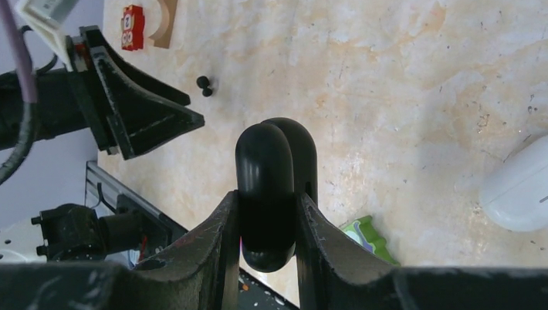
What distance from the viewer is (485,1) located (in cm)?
21.2

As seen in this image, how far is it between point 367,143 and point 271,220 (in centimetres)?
16.8

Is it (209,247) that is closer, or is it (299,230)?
(209,247)

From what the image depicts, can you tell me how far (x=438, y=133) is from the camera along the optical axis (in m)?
0.236

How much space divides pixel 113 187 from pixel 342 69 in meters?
0.557

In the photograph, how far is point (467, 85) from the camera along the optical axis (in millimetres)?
222

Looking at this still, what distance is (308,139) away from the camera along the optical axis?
0.149m

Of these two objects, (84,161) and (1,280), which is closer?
(1,280)

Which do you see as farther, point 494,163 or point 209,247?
point 494,163

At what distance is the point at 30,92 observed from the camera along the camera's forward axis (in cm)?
25.8

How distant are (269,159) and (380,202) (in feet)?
0.556

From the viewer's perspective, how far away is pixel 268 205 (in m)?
0.132

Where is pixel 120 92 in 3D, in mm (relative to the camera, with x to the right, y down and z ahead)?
(-128, -52, 279)

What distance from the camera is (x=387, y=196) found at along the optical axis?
26.6 centimetres

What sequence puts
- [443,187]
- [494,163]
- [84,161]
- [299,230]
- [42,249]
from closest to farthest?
[299,230]
[494,163]
[443,187]
[42,249]
[84,161]

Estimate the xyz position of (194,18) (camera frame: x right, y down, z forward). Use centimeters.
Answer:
(-10.6, -18.4, 44.8)

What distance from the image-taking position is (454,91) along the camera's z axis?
228 mm

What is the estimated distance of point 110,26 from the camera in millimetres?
658

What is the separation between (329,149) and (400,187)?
7.3 centimetres

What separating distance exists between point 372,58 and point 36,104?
272mm

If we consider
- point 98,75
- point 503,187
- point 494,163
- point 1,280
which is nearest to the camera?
point 1,280

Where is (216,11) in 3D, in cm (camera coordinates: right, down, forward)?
(-7.1, -17.9, 41.5)

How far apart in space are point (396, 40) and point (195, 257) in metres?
0.238
